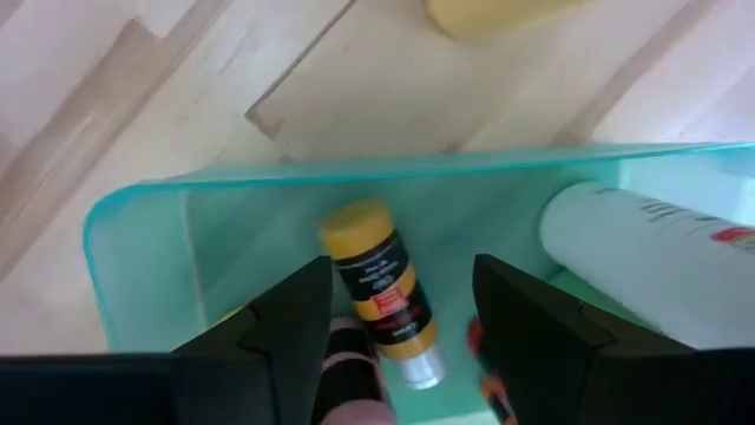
Prompt: Should I tell a person facing the camera to turn to their right from the white bottle at pixel x=661, y=260 to find the small yellow paint bottle at pixel x=378, y=294?
Response: yes

Prompt: To start with the rightmost of the two items in the image, which should the arm pick up, the white bottle at pixel x=661, y=260 or the small yellow paint bottle at pixel x=378, y=294?
Response: the white bottle

